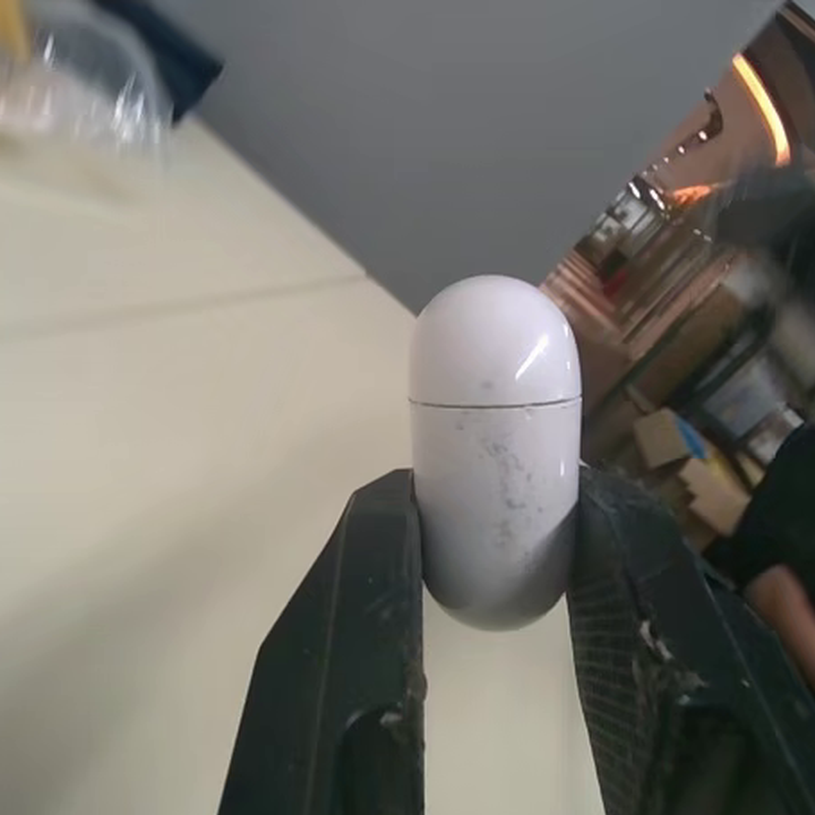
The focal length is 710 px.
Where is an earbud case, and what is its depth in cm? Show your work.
Location: (497, 448)
Edges: (496, 276), (496, 629)
Size in pixels = 629 − 276 = 353 px
True size ≈ 4.2 cm
Depth = focal length × true size ÷ size in pixels = 710 × 4.2 ÷ 353 = 8.4 cm
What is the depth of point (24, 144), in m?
0.344
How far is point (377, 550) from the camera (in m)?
0.073
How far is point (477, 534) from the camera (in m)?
0.080
